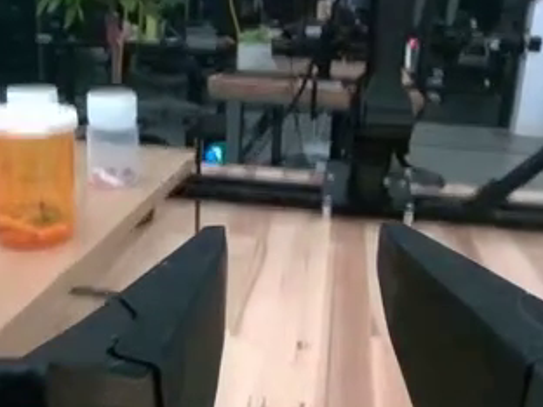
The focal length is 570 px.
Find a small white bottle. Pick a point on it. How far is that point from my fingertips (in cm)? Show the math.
Where the fingertips would meet: pixel (301, 251), depth ≈ 11.0 cm
Small white bottle: pixel (110, 101), depth ≈ 37.6 cm
Forward = object depth − fingertip depth = 37.6 − 11.0 = 26.6 cm
Right of the fingertips ≈ -10.2 cm
Down from the fingertips ≈ -5.3 cm
Total distance = √(forward² + right² + down²) = √(26.6² + (-10.2)² + (-5.3)²) = 29.0 cm
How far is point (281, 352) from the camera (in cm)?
45.6
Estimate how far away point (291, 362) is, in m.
0.441
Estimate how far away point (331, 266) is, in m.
0.611
